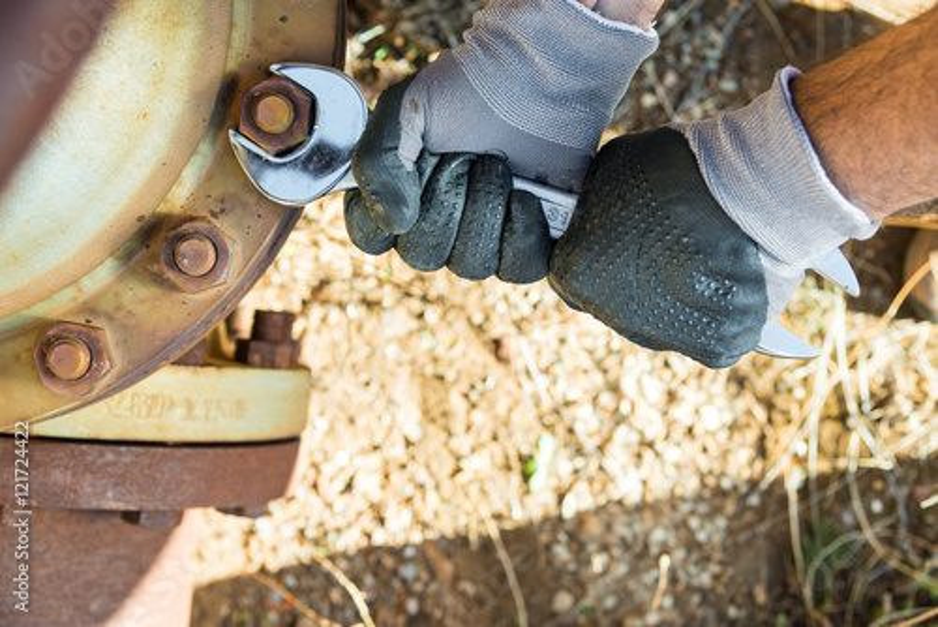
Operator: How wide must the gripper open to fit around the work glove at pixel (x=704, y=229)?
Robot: 12.0 cm
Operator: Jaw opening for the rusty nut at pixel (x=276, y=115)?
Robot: 3.6 cm
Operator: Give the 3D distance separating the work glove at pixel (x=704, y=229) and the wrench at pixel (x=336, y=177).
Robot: 19.0 cm
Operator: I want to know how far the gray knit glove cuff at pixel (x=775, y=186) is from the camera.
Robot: 61.5 cm
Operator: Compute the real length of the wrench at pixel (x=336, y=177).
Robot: 32.0 cm
